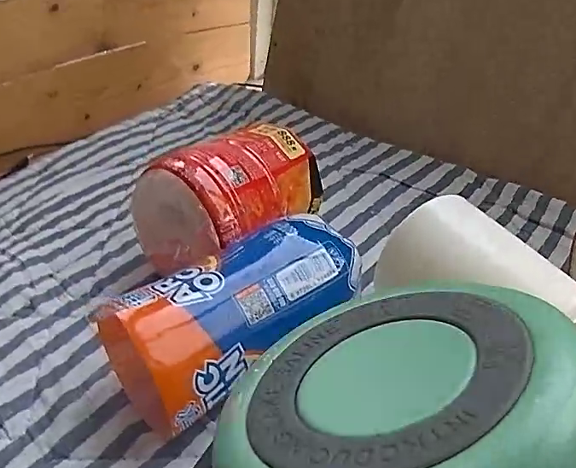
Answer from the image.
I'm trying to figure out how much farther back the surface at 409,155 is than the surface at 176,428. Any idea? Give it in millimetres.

About 272 mm.

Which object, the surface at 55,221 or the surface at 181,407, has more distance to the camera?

The surface at 55,221.

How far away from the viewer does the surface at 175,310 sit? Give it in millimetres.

About 210 mm.

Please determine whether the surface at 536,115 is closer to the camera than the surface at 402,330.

No.

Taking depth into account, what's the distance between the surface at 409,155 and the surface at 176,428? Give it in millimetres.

About 349 mm.

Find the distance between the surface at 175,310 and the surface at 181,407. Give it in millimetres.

About 39 mm.

